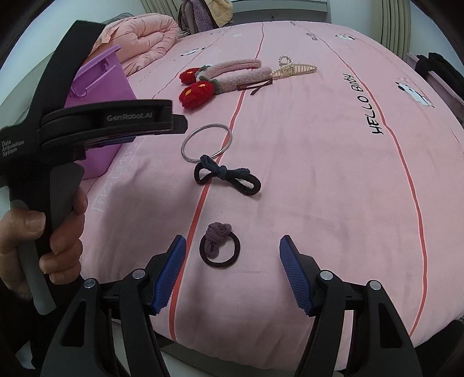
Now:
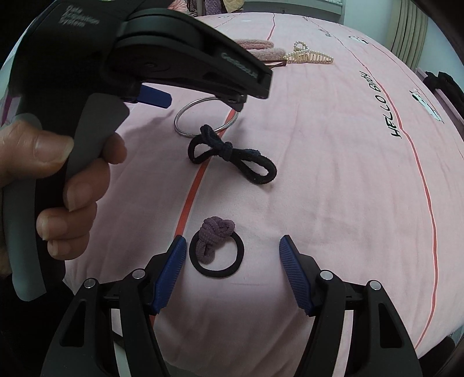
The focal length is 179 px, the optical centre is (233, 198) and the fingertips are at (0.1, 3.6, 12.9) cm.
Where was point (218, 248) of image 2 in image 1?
[221, 245]
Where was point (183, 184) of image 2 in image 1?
[192, 200]
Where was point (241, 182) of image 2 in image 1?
[236, 195]
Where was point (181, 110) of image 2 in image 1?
[185, 139]
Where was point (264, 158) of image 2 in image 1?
[250, 175]
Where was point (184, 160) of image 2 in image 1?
[192, 181]
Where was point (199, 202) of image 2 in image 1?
[205, 212]
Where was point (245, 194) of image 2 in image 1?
[239, 203]
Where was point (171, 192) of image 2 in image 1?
[184, 207]
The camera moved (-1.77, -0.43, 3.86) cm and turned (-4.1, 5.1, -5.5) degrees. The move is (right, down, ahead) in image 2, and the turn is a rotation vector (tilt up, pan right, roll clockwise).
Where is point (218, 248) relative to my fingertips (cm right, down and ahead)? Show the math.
Same point in image 1: (221, 245)
Lens distortion: small
Without the rotation = (221, 245) rotated by (4.1, -5.1, 5.5) degrees = (201, 230)
Parallax in y = 230 - 248 = -18 px
Pixels from centre = 230 - 198 = 32 px
Depth = (focal length * move down - pixels from centre * move ahead) / parallax = (179 * (-0.43) - 32 * 3.86) / (-18) = (-76.97 - 123.52) / (-18) = -200.49 / (-18) = 11.1 cm
Right of the camera: about -0.9 cm
Down from the camera: about 3.3 cm
Offset = (right, down, depth) - fingertips = (-0.9, 3.3, 11.1) - (0.1, 3.6, 12.9) = (-1.0, -0.3, -1.8) cm
Would closing now pinch that exact spot? yes
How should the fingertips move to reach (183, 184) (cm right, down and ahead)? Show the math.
Same point in image 1: (192, 200)
Lens distortion: small
Without the rotation = (192, 200) rotated by (4.1, -5.1, 5.5) degrees = (175, 182)
Parallax in x = 175 - 183 = -8 px, too small to triangulate
Estimated depth: about 13.9 cm
Right of the camera = (x - centre x) * depth / focal length = (183 - 233) * 13.9 / 179 = -3.9 cm
Down from the camera = (y - centre y) * depth / focal length = (184 - 198) * 13.9 / 179 = -1.1 cm
Offset = (right, down, depth) - fingertips = (-3.9, -1.1, 13.9) - (0.1, 3.6, 12.9) = (-4.0, -4.7, 1.0) cm
Would closing now pinch that exact spot? no
